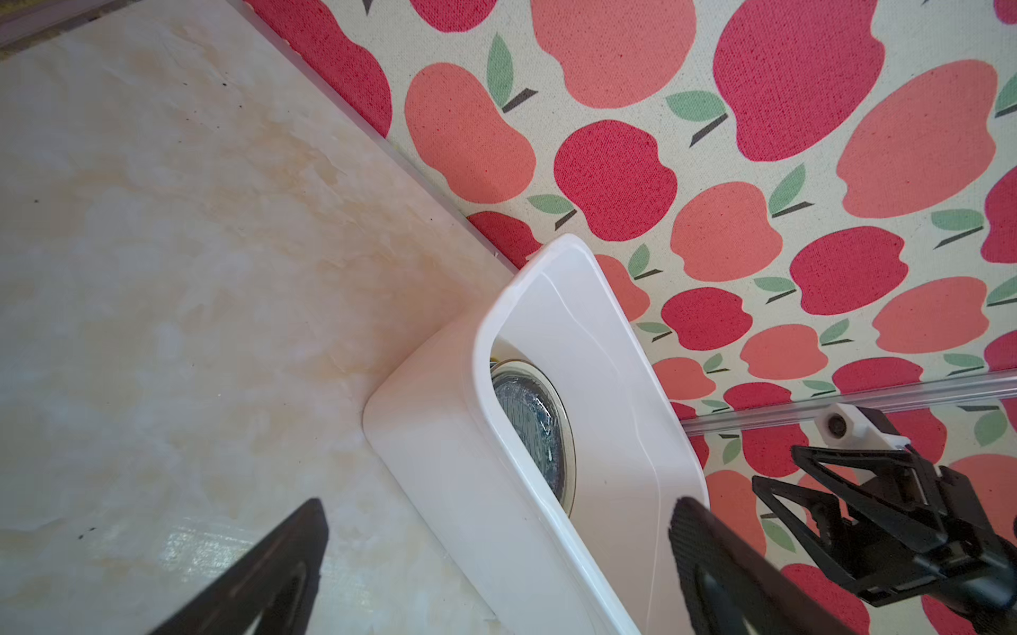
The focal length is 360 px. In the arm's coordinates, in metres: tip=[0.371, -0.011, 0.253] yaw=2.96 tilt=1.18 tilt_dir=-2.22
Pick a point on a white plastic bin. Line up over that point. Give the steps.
White plastic bin: pixel (580, 574)
Going straight down, the gripper lands at: (238, 518)
Offset right in the picture ≈ 0.138 m
Offset up in the picture ≈ -0.028 m
Picture right, in the arm's axes = (cos(yaw), sin(yaw)) = (cos(2.96), sin(2.96)) = (-0.984, 0.181)
Picture up, in the arm's axes = (-sin(yaw), cos(yaw)) = (-0.181, -0.984)
Move = offset right · picture right + offset up · picture up = 0.138 · (-0.984, 0.181) + (-0.028) · (-0.181, -0.984) = (-0.131, 0.053) m
New position = tip + move = (0.371, -0.011) + (-0.131, 0.053) = (0.240, 0.042) m
Length of the move = √((-0.131)² + 0.053²) = 0.141 m
Lined up already (within 0.02 m)? 0.141 ≥ 0.02, so no
